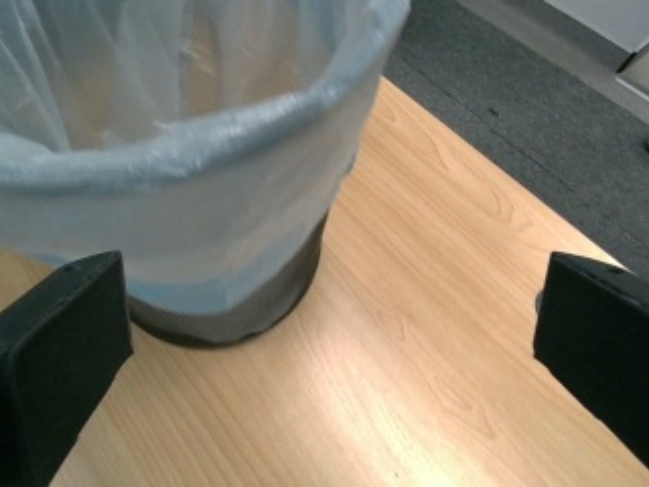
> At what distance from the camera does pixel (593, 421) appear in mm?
369
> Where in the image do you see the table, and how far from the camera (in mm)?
(410, 374), 373 mm
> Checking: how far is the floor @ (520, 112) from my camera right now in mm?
1411
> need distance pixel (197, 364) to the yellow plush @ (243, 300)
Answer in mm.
not in view
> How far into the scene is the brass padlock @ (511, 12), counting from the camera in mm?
brass padlock not found
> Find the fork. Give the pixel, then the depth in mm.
not in frame
